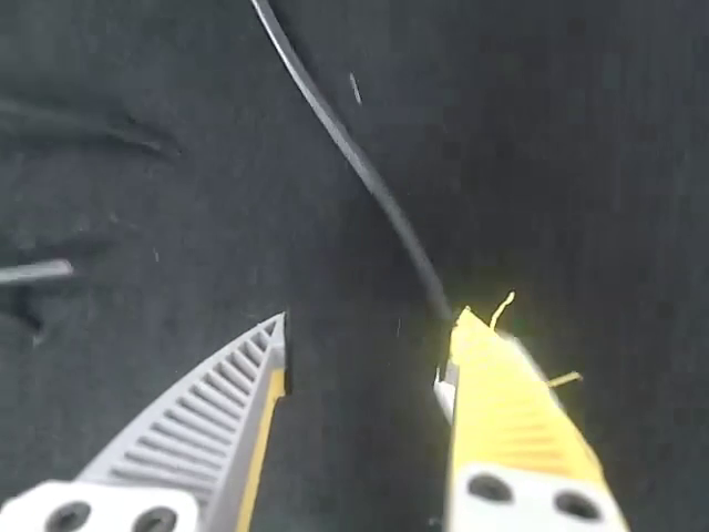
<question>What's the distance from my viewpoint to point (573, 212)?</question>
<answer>Maybe 19.1 cm.</answer>
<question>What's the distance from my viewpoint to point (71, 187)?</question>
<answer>Maybe 16.4 cm.</answer>
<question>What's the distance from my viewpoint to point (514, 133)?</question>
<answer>Maybe 18.7 cm.</answer>
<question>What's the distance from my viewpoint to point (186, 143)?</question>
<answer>Maybe 16.9 cm.</answer>
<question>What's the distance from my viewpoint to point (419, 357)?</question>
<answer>Maybe 18.2 cm.</answer>
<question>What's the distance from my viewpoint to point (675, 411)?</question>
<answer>Maybe 19.7 cm.</answer>
